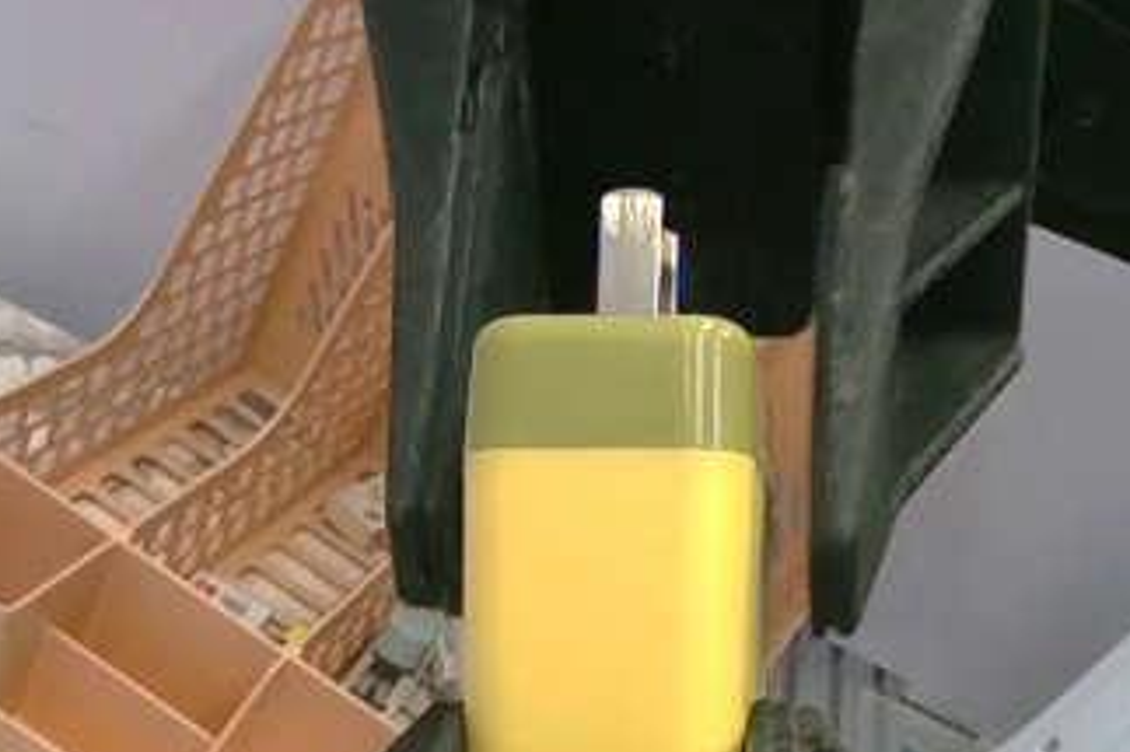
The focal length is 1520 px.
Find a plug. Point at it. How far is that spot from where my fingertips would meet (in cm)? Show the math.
Where the fingertips would meet: at (611, 736), depth ≈ 14.9 cm
Plug: at (610, 568), depth ≈ 13.4 cm
Forward = object depth − fingertip depth = 13.4 − 14.9 = -1.5 cm
Right of the fingertips ≈ 0.1 cm
Down from the fingertips ≈ -1.7 cm
Straight-line distance = √(forward² + right² + down²) = √((-1.5)² + 0.1² + (-1.7)²) = 2.3 cm
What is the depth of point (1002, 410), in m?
0.82
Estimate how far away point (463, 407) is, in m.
0.16
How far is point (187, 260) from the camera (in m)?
0.68
